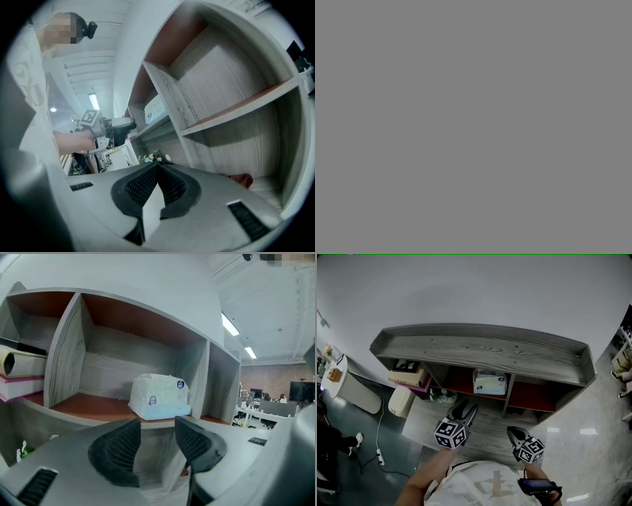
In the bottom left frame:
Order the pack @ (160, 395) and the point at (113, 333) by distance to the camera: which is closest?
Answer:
the pack @ (160, 395)
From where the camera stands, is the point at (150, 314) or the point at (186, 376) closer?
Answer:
the point at (150, 314)
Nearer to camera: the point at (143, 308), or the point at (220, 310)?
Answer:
the point at (143, 308)
